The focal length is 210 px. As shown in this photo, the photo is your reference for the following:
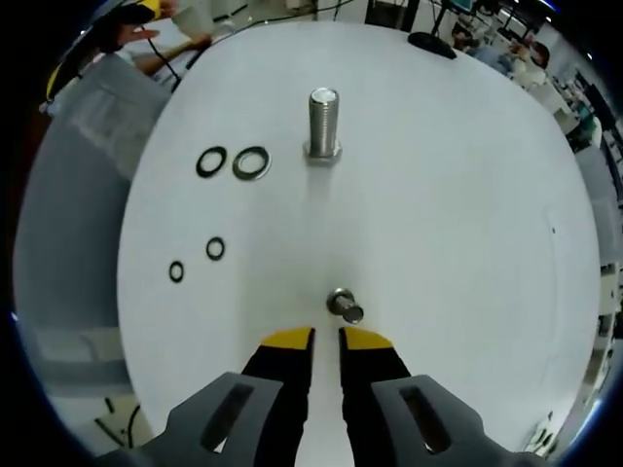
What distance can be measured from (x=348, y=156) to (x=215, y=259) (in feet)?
0.449

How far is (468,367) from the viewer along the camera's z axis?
12.3 centimetres

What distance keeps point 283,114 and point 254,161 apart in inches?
2.41

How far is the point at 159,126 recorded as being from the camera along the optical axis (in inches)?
7.20

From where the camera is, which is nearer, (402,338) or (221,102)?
(402,338)

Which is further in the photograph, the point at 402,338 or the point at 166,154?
the point at 166,154

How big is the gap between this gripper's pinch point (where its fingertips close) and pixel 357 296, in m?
0.034

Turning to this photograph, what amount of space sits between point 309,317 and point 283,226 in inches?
2.71

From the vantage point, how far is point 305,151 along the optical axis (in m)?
0.166

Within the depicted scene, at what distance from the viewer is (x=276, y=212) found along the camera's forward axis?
0.504ft

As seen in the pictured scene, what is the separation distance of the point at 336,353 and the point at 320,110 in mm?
162

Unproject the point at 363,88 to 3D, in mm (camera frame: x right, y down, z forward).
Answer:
(52, -172, 188)

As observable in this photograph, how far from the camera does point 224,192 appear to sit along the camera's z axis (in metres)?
0.158

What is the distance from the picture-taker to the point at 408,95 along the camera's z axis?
0.614ft

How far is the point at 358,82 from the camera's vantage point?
0.191 meters

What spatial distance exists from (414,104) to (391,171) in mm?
111

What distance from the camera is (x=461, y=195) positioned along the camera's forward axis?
15.8cm

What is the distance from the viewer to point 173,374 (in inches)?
4.79

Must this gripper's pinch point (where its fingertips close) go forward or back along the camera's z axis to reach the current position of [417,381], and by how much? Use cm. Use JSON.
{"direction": "back", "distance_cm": 7.0}

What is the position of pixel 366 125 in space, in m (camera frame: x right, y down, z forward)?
(0.046, -0.108, 0.173)

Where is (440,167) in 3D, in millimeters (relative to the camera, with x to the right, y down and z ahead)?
(116, -66, 164)

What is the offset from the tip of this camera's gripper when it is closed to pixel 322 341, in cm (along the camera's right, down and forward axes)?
(-0.1, 1.1, 0.7)

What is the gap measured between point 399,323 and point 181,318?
0.570 feet

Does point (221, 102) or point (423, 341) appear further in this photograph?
point (221, 102)

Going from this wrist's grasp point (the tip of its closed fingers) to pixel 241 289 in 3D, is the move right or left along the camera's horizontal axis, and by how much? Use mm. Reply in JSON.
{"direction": "left", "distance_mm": 60}
